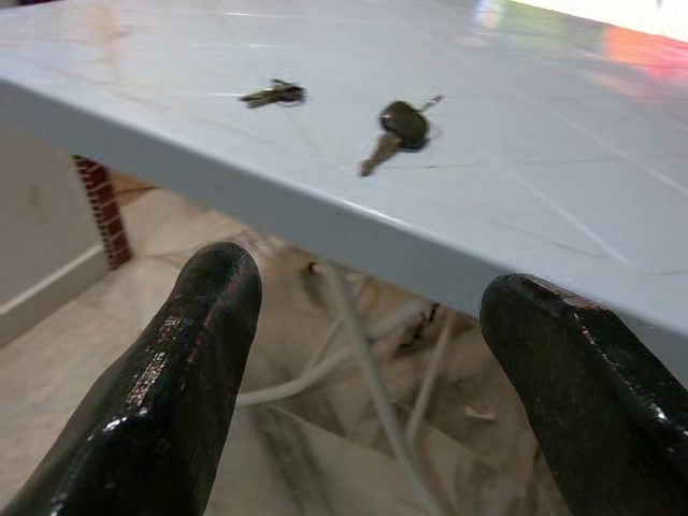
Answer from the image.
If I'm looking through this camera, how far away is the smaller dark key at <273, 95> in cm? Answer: Maybe 32.4 cm.
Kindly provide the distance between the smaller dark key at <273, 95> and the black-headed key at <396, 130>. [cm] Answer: Around 10.2 cm.
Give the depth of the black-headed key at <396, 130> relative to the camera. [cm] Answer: 28.5 cm from the camera.
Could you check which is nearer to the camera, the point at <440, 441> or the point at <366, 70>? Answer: The point at <366, 70>, by the look of it.
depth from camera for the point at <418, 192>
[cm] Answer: Looks like 24.9 cm.
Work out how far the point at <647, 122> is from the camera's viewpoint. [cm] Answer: About 37.7 cm from the camera.
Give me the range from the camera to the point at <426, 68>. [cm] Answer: 41.5 cm from the camera.
